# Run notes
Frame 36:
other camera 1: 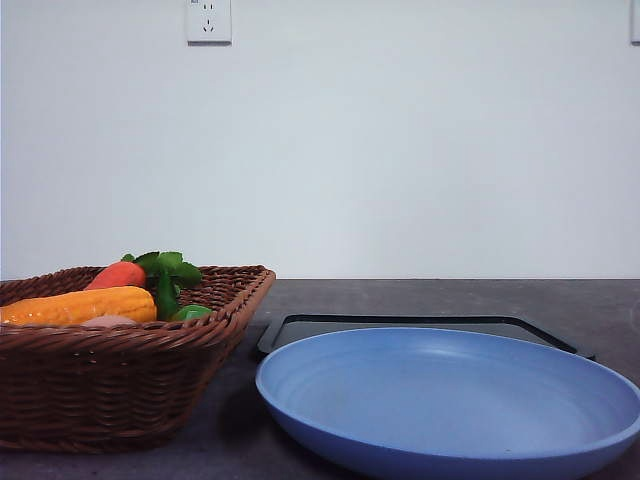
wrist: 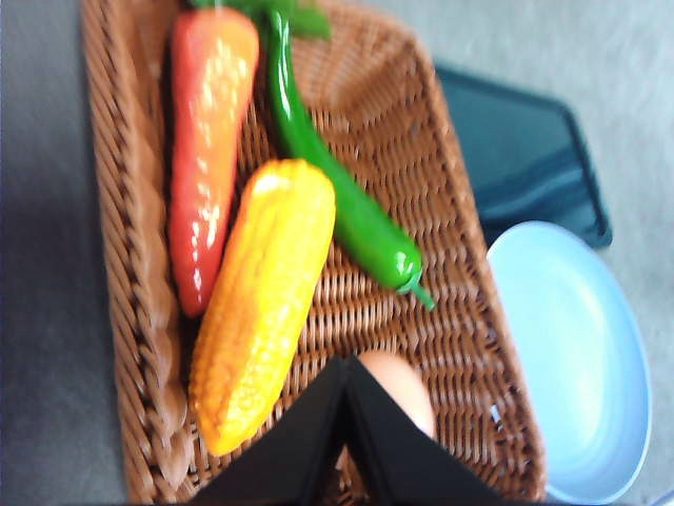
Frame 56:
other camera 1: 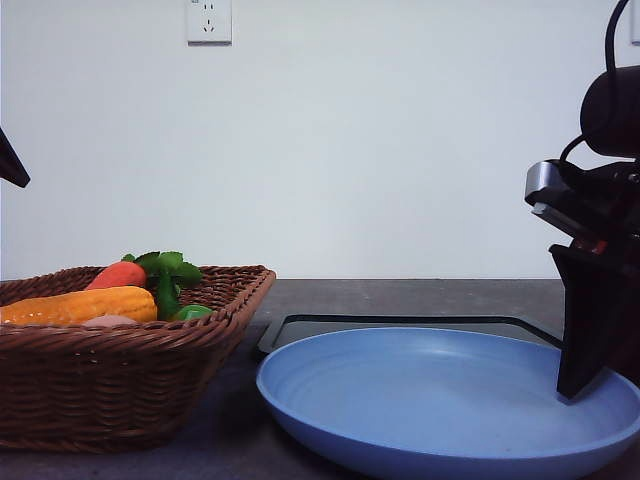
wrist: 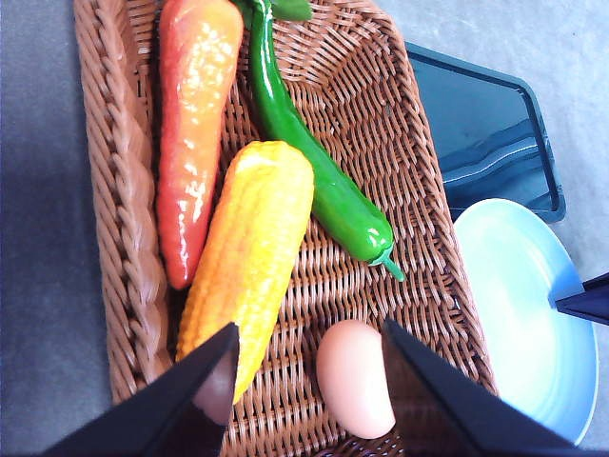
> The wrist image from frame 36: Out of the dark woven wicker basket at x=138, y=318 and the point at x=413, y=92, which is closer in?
dark woven wicker basket at x=138, y=318
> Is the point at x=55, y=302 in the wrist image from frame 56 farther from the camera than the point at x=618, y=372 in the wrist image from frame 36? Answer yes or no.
No.
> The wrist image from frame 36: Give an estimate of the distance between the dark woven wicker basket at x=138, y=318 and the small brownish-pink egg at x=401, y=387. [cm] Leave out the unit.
12.8
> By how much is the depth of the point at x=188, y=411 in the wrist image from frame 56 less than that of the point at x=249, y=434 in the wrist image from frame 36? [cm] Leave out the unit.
10.7
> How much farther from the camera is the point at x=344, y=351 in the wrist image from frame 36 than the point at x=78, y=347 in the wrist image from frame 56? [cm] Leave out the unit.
6.9
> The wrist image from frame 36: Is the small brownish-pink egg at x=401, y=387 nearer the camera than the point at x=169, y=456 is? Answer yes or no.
No.
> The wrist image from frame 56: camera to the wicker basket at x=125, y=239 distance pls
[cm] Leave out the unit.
16.1
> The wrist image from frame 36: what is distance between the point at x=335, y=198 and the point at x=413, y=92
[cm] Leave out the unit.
10.7
